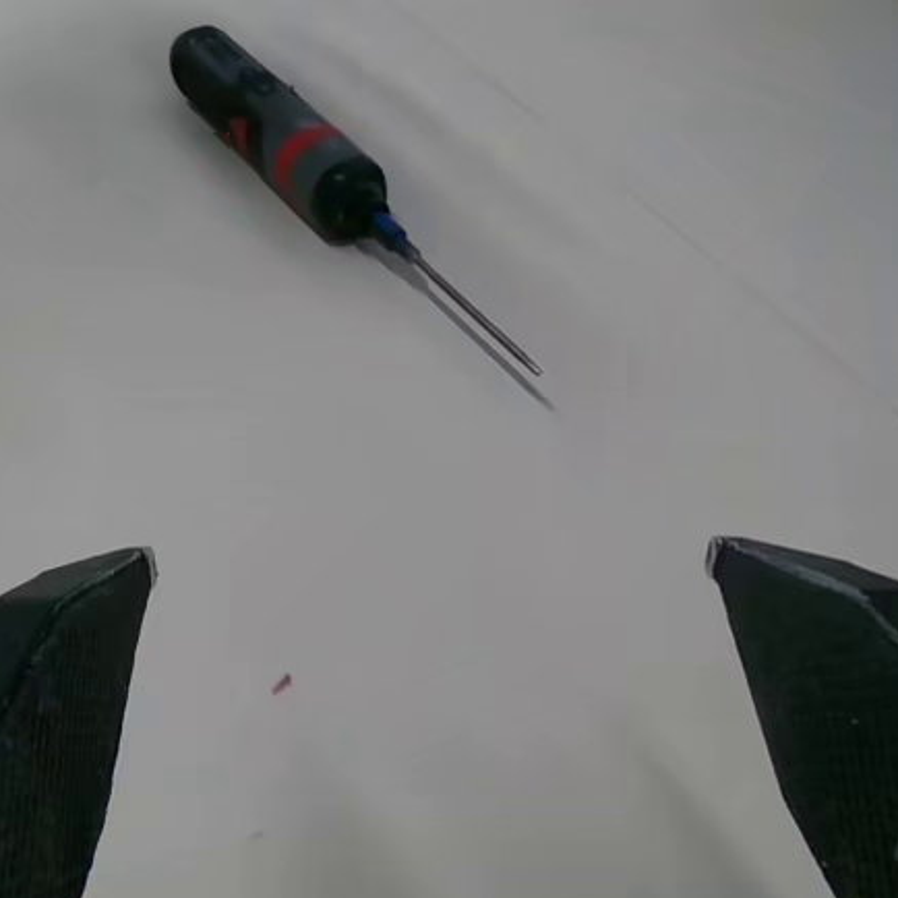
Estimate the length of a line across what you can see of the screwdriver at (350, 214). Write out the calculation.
Real span ≈ 3.1 cm
Endpoints: (328, 240), (383, 179)
Span in pixels = √((383 - 328)² + (240 - 179)²) = 82 px
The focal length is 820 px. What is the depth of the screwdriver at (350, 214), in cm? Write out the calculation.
Distance = focal length × real span / span in pixels = 820 × 3.1 / 82 = 31.0 cm
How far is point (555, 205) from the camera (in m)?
0.339
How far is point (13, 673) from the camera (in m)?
0.066
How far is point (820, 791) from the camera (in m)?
0.079
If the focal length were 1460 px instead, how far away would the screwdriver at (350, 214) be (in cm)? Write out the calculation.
Distance = focal length × real span / span in pixels = 1460 × 3.1 / 82 = 55.2 cm
